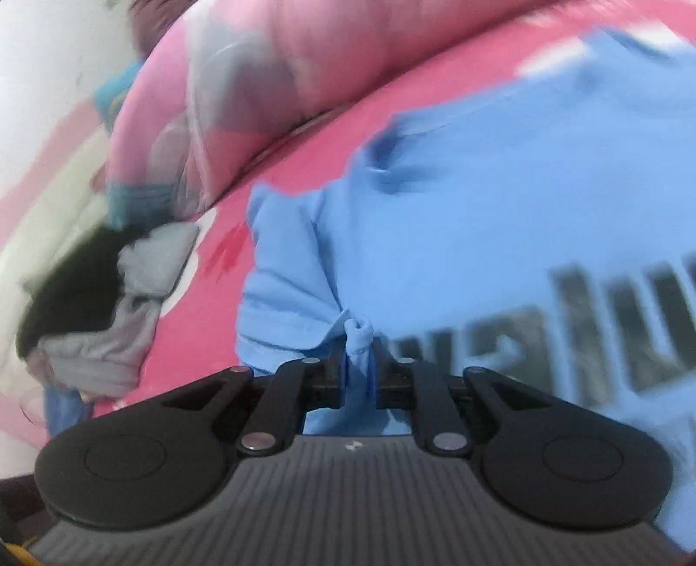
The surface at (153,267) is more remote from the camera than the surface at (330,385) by 0.33 m.
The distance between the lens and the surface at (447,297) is 0.15 m.
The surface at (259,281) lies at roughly 0.16 m from the camera.
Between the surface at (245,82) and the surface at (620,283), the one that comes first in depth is the surface at (620,283).
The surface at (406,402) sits 0.09 m from the camera.
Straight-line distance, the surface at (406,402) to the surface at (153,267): 0.45 m.
